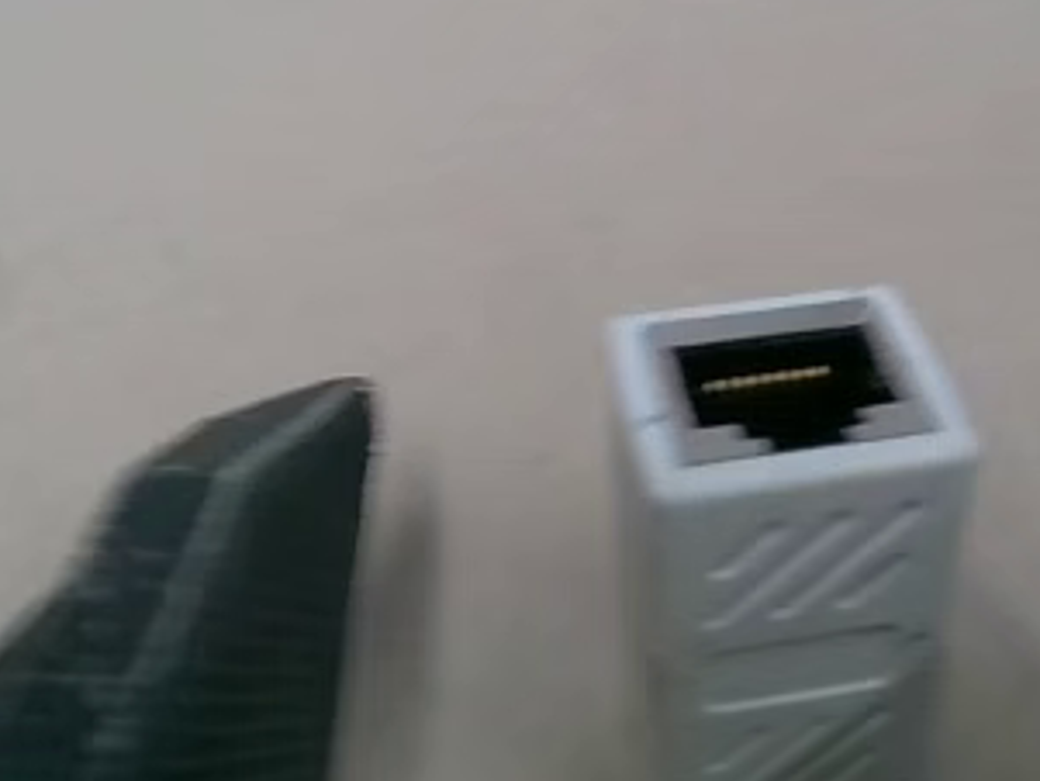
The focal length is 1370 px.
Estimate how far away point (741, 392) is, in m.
0.088
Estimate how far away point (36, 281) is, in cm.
13.5
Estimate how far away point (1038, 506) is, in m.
0.108
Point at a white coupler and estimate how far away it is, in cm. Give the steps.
Location: (792, 554)
Edges: (643, 575), (963, 544)
Span in the image = sqrt((963 - 643)**2 + (575 - 544)**2) = 321 px
Actual span ~ 1.9 cm
Distance from the camera = focal length * actual span / span in the image = 1370 * 1.9 / 321 = 8.1 cm
